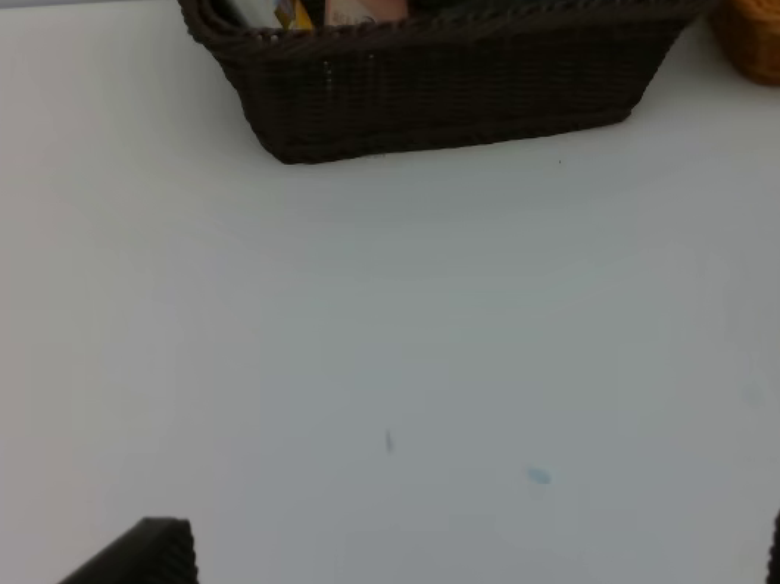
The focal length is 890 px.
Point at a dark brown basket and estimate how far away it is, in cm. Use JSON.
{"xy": [434, 80], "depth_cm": 39.2}
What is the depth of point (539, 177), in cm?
43.8
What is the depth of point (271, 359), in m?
0.356
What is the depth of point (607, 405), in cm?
35.2
